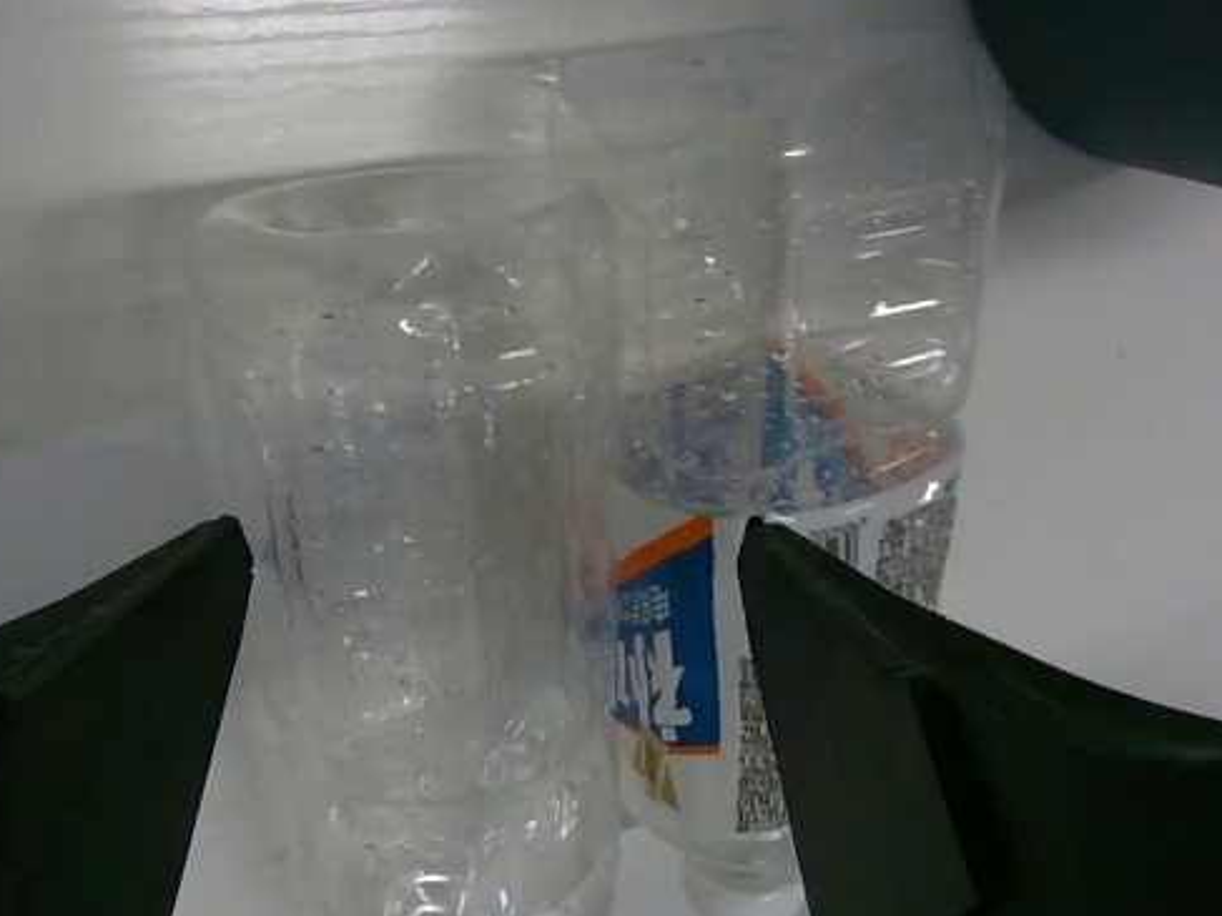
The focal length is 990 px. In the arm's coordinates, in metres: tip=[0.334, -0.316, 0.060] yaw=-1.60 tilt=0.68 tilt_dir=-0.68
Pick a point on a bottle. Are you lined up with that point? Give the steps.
Bottle: at (410, 324)
Spot straight below the gripper: (406, 458)
Error right in the image ≈ 0.002 m
Error up in the image ≈ 0.024 m
Image right, in the arm's axes = (cos(yaw), sin(yaw)) = (cos(-1.60), sin(-1.60)) = (-0.029, -1.000)
Image up, in the arm's axes = (-sin(yaw), cos(yaw)) = (1.000, -0.029)
Move = error right × image right + error up × image up = 0.002 × (-0.029, -1.000) + 0.024 × (1.000, -0.029) = (0.024, -0.003) m
New position = tip + move = (0.334, -0.316) + (0.024, -0.003) = (0.358, -0.319) m
Length of the move = √(0.024² + (-0.003)²) = 0.024 m
Lined up (within 0.02 m)? 0.024 ≥ 0.02, so no
